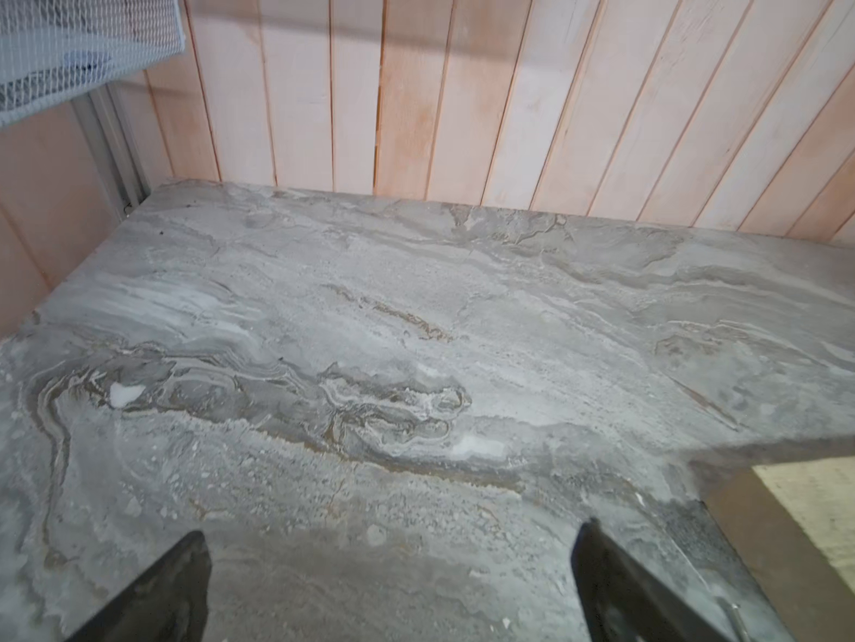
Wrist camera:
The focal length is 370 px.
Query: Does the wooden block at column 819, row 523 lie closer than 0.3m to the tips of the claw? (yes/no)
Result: Yes.
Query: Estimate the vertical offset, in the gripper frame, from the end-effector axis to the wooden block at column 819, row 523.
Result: Down: 0.067m.
